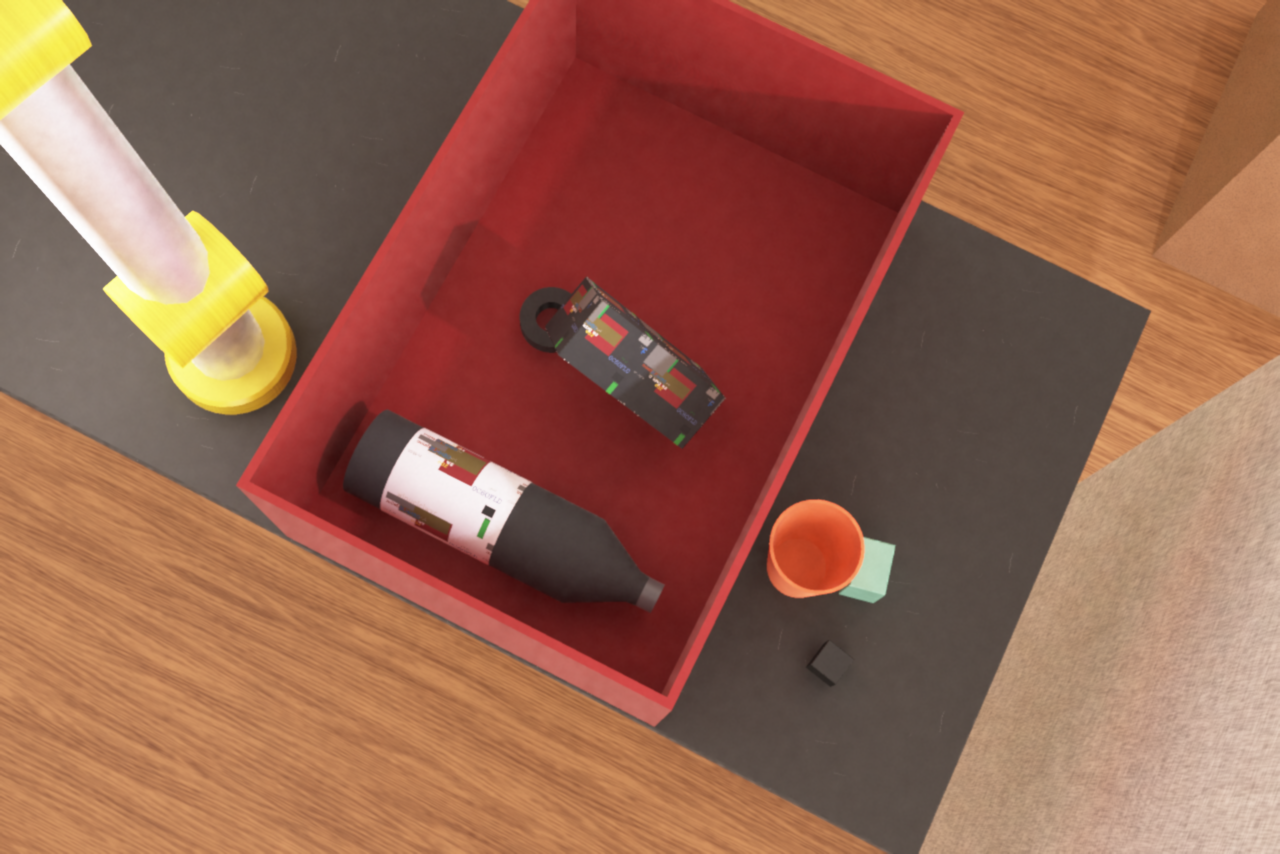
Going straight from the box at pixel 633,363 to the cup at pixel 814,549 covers 0.9 ft.
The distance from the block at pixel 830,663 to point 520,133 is 2.0 ft.
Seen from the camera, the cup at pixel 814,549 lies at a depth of 4.6 ft.
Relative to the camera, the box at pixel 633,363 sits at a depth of 4.2 ft.
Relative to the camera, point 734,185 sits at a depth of 4.9 ft.
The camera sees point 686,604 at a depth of 4.5 ft.
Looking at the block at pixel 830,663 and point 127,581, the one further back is point 127,581.
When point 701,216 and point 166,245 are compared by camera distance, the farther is point 701,216.
